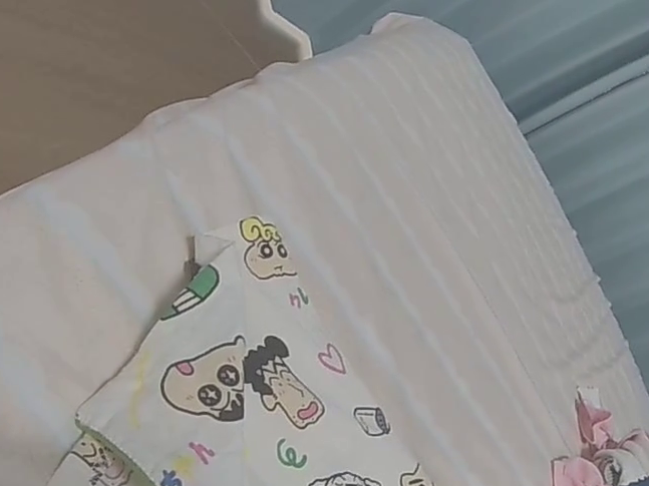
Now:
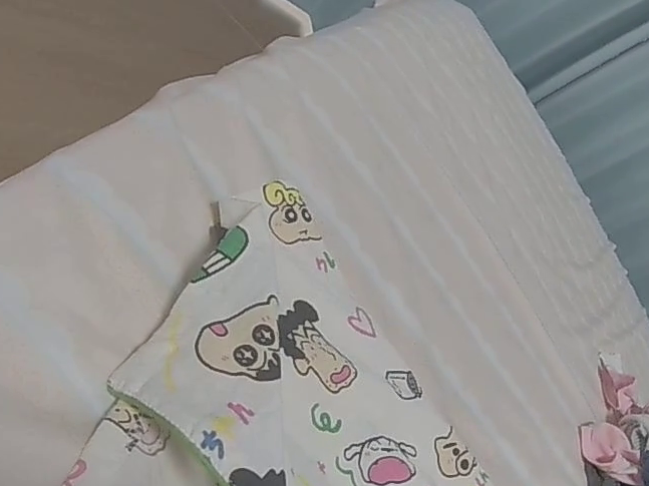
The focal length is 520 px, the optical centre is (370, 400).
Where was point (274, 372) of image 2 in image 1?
[237, 412]
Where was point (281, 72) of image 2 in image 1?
[267, 102]
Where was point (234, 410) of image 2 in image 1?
[195, 450]
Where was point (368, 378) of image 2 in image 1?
[336, 414]
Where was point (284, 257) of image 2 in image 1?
[256, 293]
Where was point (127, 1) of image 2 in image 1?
[128, 15]
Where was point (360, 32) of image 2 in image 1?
[351, 62]
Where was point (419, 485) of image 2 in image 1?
out of view
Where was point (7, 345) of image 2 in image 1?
out of view
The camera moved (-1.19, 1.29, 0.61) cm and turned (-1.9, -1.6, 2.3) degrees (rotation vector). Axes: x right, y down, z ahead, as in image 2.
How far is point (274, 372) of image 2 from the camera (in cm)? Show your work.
Same point in image 1: (237, 412)
Lens distortion: small
Without the rotation = (237, 412) rotated by (1.9, 1.6, -2.3) degrees = (253, 400)
Parallax in y = 400 - 372 = 28 px
Pixels from centre = 400 - 400 = 0 px
Depth = (focal length × move down - pixels from centre × move ahead) / parallax = (520 × 1.29 - 0 × 0.61) / 28 = (670.8 - 0) / 28 = 670.8 / 28 = 24.0 cm
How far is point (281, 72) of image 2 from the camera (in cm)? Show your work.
Same point in image 1: (267, 102)
Lens distortion: too large to triangulate
Depth ≈ 39.4 cm
